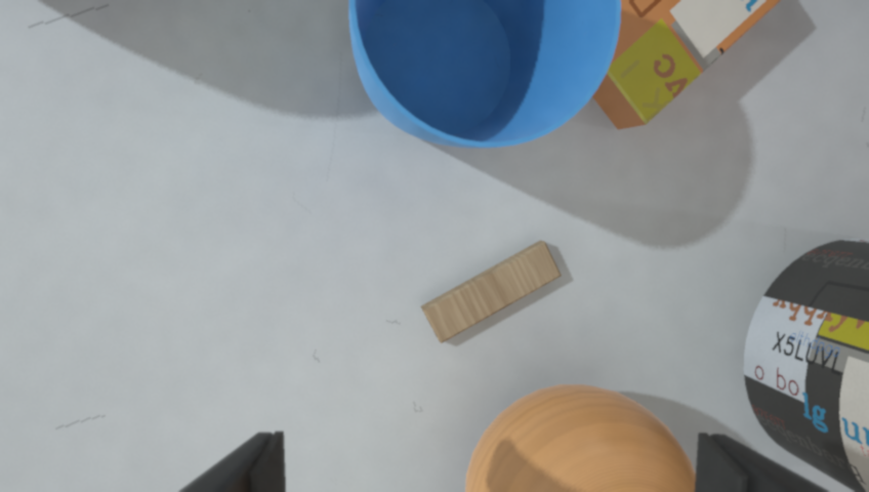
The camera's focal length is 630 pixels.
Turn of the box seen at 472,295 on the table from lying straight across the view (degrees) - 27°
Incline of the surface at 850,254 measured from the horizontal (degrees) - 89°
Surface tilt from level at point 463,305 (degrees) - 0°
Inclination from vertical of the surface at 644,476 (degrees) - 53°
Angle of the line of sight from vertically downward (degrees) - 12°
